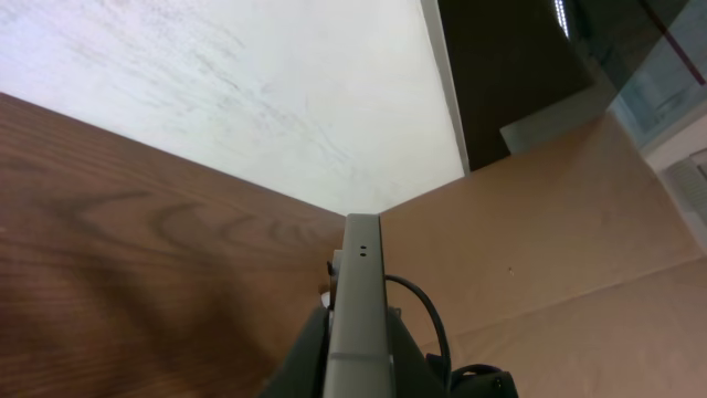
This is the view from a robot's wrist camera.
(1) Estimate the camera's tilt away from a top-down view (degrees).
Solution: 76 degrees
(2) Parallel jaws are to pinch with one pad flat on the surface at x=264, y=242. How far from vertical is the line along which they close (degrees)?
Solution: 0 degrees
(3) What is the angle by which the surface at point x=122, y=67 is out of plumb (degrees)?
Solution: 1 degree
